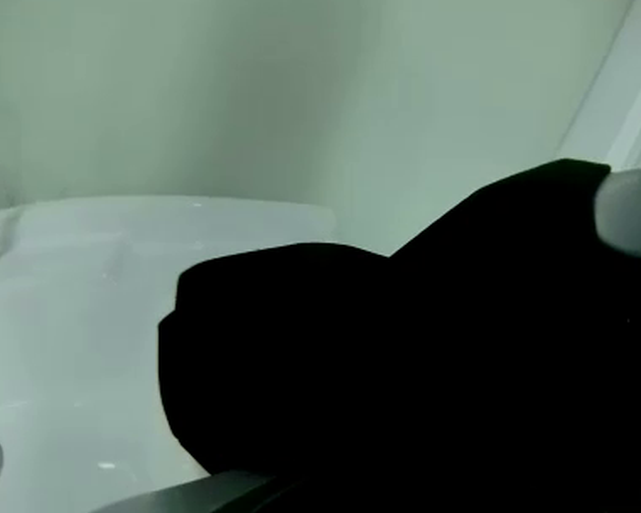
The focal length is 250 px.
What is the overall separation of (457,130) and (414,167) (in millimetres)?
148

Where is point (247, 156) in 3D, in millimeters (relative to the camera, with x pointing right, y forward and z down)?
(-129, 460, -173)

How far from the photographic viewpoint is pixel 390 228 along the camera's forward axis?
0.641 metres

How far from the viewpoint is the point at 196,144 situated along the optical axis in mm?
423

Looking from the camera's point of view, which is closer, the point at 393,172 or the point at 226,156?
the point at 226,156

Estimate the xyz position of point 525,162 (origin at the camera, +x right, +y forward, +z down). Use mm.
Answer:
(616, 655, -344)

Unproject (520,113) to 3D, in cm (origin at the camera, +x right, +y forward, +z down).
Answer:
(51.1, 56.3, -44.2)

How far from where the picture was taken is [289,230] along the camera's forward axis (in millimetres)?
388

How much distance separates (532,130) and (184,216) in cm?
89.1

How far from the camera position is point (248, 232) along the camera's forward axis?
36.2cm

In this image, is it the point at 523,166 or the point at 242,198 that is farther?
the point at 523,166

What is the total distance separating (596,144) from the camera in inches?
21.36

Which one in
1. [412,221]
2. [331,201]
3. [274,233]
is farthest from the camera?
[412,221]

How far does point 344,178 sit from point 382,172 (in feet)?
0.283

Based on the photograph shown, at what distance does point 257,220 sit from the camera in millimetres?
371

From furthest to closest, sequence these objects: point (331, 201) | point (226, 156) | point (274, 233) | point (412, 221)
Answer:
point (412, 221) → point (331, 201) → point (226, 156) → point (274, 233)

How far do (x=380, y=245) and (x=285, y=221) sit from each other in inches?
13.06

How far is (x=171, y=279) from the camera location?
281 millimetres

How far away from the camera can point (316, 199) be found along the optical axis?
21.35 inches

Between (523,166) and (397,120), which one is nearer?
(397,120)

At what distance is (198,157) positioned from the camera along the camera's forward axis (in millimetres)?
434

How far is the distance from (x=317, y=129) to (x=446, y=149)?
12.28 inches

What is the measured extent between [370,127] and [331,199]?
16.4 centimetres
